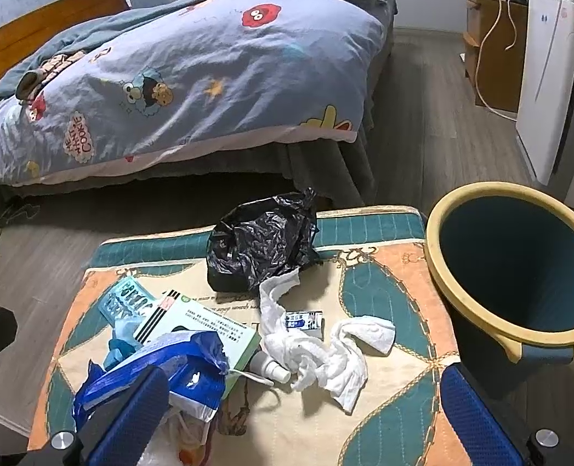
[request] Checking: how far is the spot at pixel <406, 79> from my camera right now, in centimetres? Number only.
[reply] 149.1
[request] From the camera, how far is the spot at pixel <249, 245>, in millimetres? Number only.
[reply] 382
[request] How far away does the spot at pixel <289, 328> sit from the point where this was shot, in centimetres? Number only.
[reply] 32.4
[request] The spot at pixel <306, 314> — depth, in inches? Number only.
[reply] 13.4
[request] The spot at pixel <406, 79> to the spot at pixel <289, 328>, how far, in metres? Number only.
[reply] 1.569
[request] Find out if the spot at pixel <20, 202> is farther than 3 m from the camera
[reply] No
